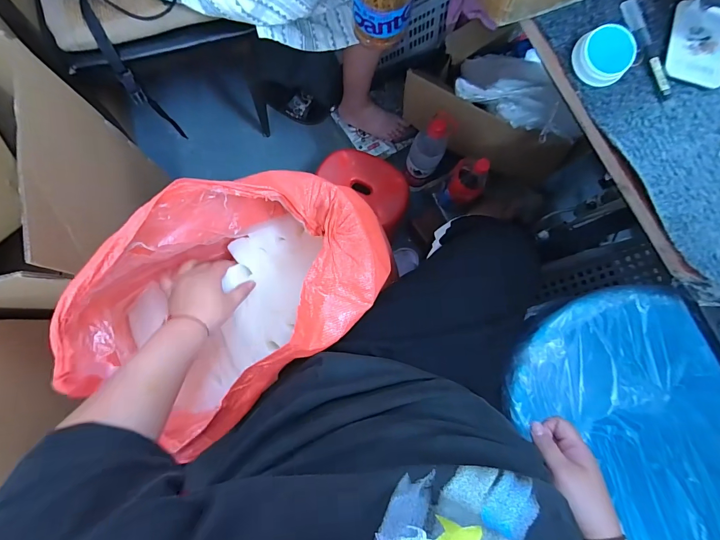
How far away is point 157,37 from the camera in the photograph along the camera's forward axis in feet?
2.310

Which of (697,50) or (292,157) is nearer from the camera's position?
(697,50)

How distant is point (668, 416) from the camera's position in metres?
0.538

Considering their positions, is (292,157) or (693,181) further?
(292,157)

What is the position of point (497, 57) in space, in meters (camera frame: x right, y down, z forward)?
(0.382, -0.595, 1.019)

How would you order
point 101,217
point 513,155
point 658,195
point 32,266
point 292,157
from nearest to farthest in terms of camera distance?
point 658,195, point 32,266, point 101,217, point 513,155, point 292,157

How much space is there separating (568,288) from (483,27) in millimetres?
721

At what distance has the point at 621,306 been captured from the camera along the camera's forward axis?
1.756 ft

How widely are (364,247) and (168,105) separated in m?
0.945

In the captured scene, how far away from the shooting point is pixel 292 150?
1.124 metres

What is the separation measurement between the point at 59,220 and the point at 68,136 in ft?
0.526

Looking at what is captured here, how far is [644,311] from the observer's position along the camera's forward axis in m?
0.531

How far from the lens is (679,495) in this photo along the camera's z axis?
19.58 inches

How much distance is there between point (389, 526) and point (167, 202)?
413 mm

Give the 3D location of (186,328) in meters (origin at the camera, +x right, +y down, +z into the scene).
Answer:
(-0.230, 0.077, 0.464)

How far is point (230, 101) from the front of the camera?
1.116m

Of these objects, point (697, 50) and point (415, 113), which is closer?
point (697, 50)

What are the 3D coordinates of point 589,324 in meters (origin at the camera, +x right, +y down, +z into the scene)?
(0.332, 0.079, 0.538)

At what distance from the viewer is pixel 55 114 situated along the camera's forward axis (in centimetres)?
56.6

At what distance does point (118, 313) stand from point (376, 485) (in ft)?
1.550

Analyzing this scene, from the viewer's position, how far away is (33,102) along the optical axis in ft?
1.719

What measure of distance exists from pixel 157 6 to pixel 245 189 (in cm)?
55.3

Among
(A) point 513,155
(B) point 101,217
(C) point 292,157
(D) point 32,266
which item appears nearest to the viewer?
(D) point 32,266
